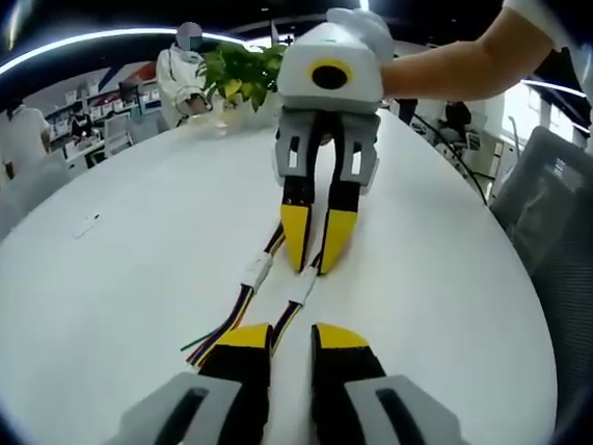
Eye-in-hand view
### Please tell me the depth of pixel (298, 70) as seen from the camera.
4.6 inches

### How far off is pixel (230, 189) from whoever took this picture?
11.4 inches

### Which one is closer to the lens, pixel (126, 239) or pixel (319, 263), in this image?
pixel (319, 263)

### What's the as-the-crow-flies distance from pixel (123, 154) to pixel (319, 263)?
35.5 inches

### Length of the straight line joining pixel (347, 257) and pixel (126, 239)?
9.5 inches

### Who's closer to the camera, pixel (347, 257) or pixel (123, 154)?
pixel (347, 257)

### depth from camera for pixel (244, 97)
21.2 inches

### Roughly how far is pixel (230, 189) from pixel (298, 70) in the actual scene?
8.0 inches

